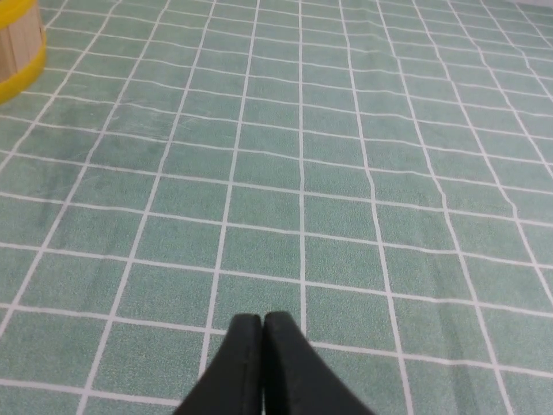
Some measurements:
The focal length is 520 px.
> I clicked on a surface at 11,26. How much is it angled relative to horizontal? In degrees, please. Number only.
86
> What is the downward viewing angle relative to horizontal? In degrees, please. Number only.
40
